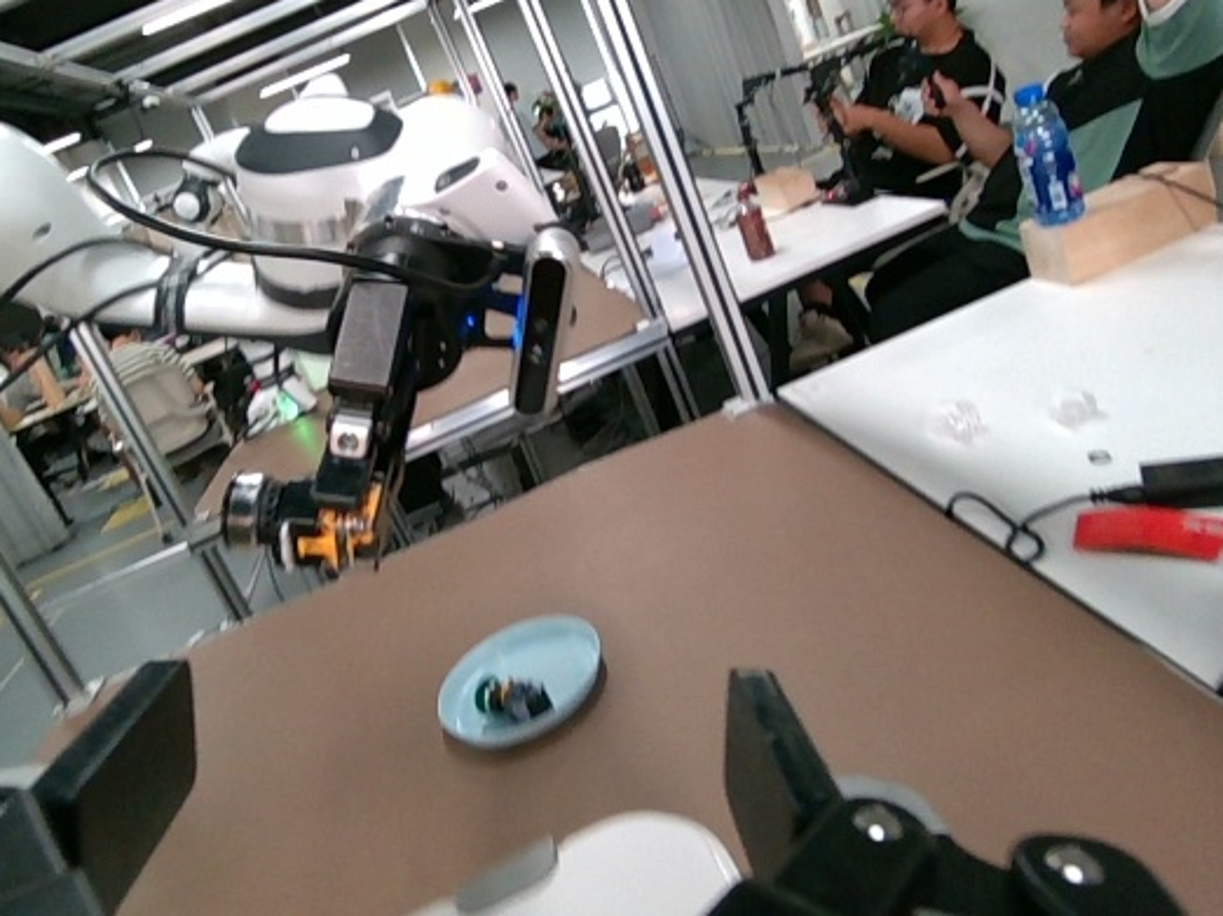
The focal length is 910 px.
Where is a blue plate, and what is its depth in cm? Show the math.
Pixel: (551, 652)
Opposite edges: (441, 722), (598, 644)
Size in the image = √((598 − 441)² + (722 − 644)²) = 175 px
True size ≈ 18.0 cm
Depth = focal length × true size ÷ size in the image = 910 × 18.0 ÷ 175 = 93.6 cm
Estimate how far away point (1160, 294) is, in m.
1.22
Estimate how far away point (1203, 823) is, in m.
0.55
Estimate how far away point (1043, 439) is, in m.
1.01
